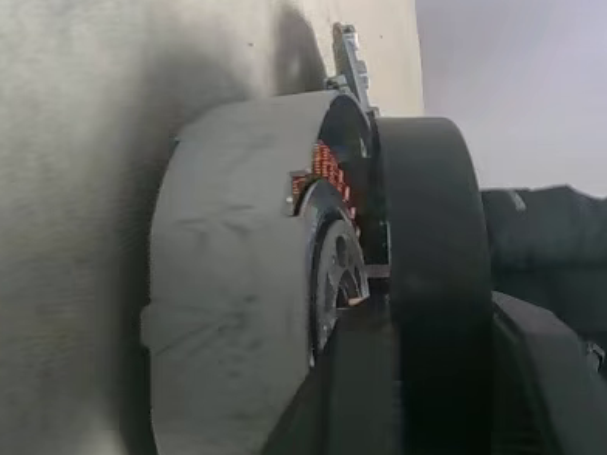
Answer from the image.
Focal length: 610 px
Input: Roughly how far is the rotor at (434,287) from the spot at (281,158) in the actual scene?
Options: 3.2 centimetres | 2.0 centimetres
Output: 3.2 centimetres
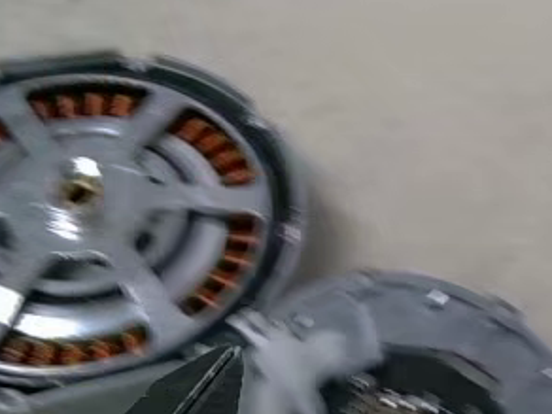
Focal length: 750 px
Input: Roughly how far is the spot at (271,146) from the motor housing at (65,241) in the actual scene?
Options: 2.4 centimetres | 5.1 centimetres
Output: 5.1 centimetres
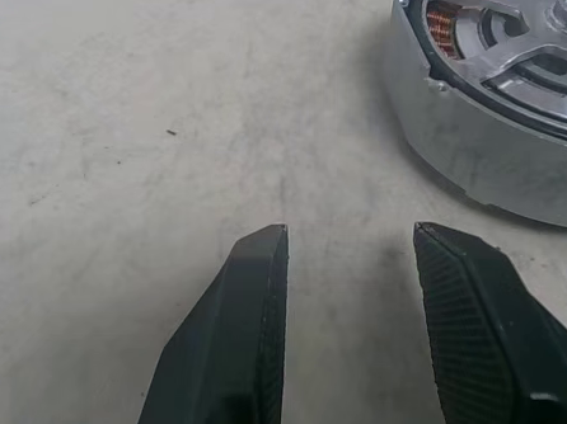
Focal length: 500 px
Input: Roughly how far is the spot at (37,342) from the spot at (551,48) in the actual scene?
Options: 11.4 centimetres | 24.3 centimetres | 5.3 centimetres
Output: 11.4 centimetres
